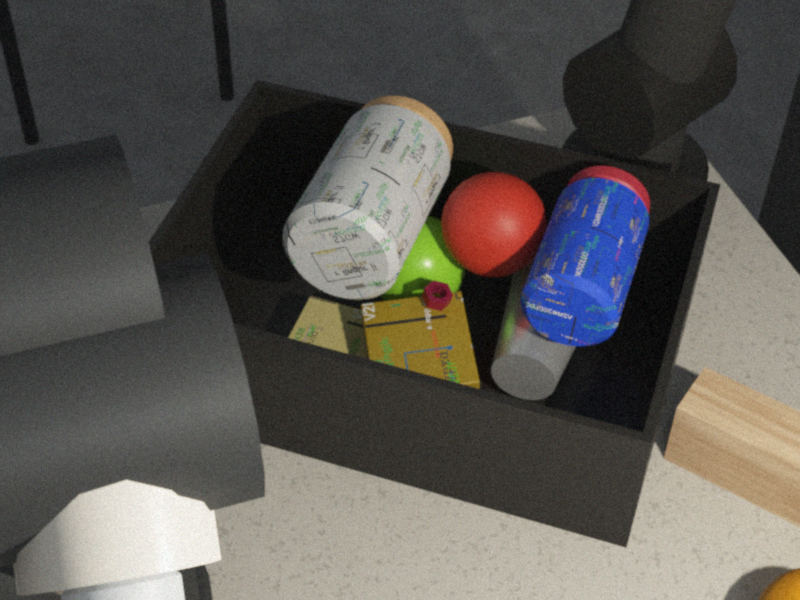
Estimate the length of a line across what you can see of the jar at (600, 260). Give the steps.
Actual span ≈ 6.8 cm
Edges: (542, 240), (633, 271)
Apparent span = √((633 - 542)² + (271 - 240)²) = 96 px
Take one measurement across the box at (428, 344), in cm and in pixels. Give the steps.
Actual span ≈ 7.7 cm
Edges: (367, 352), (470, 339)
Apparent span = √((470 - 367)² + (352 - 339)²) = 104 px
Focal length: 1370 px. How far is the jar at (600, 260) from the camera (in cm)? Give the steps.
Distance = focal length × actual span / apparent span = 1370 × 6.8 / 96 = 97.0 cm
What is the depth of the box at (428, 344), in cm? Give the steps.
Distance = focal length × actual span / apparent span = 1370 × 7.7 / 104 = 101.4 cm
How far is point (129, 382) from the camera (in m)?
0.527
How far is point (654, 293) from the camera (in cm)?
112.3
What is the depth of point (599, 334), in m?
0.968
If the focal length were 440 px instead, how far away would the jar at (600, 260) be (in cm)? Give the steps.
Distance = focal length × actual span / apparent span = 440 × 6.8 / 96 = 31.2 cm
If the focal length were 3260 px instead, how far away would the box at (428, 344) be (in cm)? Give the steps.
Distance = focal length × actual span / apparent span = 3260 × 7.7 / 104 = 241.4 cm
